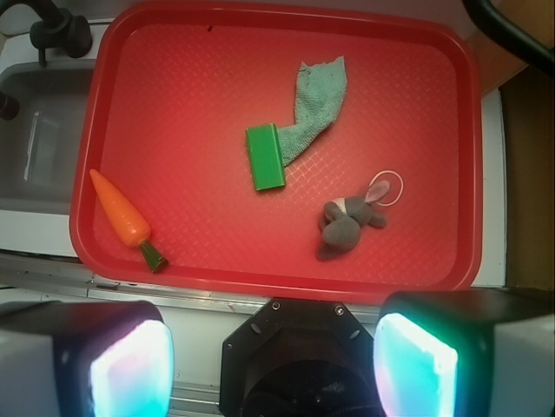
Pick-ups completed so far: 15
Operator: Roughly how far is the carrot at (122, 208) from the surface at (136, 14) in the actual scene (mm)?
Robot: Roughly 223mm
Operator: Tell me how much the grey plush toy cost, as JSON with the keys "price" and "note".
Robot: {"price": null, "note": "The photo doesn't show what the plush toy cost, so I can't tell."}
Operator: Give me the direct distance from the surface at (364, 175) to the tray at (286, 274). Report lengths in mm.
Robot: Roughly 128mm
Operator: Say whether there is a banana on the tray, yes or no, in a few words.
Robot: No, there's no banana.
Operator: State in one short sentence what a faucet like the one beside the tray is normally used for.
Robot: A faucet is normally used to turn a flow of water on and off.
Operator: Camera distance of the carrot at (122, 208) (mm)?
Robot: Roughly 281mm
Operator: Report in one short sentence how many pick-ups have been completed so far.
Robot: So far, 15 pick-ups have been completed.
